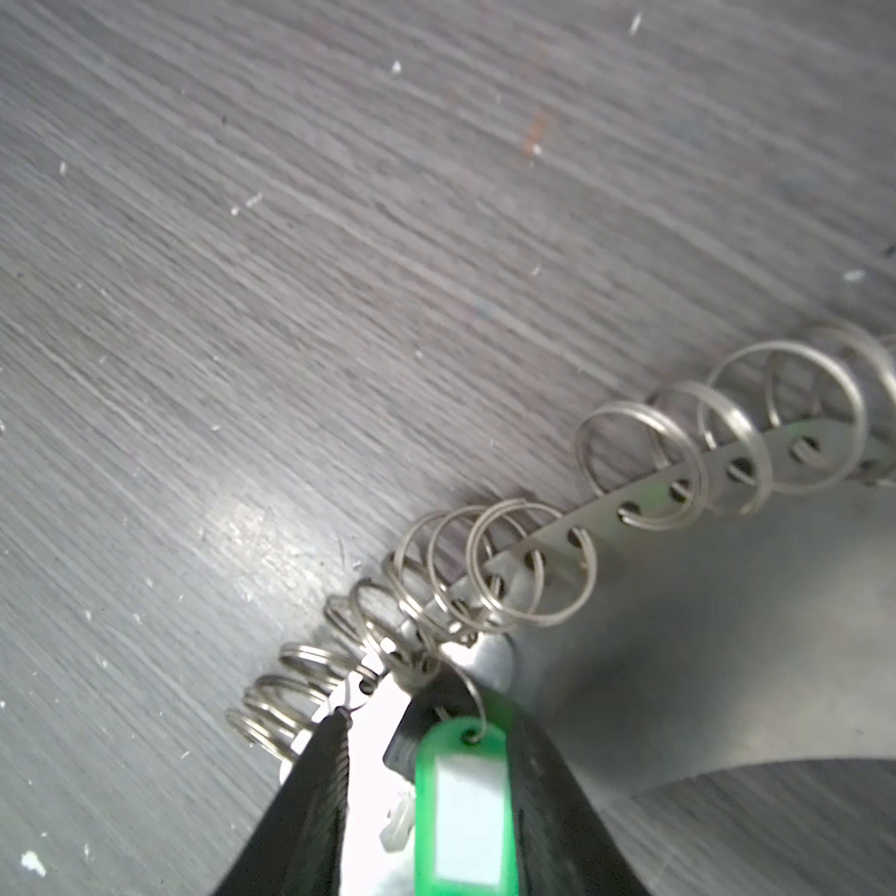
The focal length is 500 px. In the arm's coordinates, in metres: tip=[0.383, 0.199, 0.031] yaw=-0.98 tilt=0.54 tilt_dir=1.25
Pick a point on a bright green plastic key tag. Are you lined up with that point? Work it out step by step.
Bright green plastic key tag: at (466, 863)
Spot straight below the gripper: (431, 730)
Gap right in the picture ≈ 0.010 m
Gap up in the picture ≈ -0.016 m
Picture right, in the arm's axes = (cos(yaw), sin(yaw)) = (cos(-0.98), sin(-0.98)) = (0.557, -0.830)
Picture up, in the arm's axes = (-sin(yaw), cos(yaw)) = (0.830, 0.557)
Move = gap right × picture right + gap up × picture up = 0.010 × (0.557, -0.830) + (-0.016) × (0.830, 0.557) = (-0.008, -0.017) m
Goal = tip + move = (0.383, 0.199) + (-0.008, -0.017) = (0.375, 0.182) m
Length of the move = √((-0.008)² + (-0.017)²) = 0.019 m
Lined up (within 0.02 m)? 0.019 < 0.02, so yes
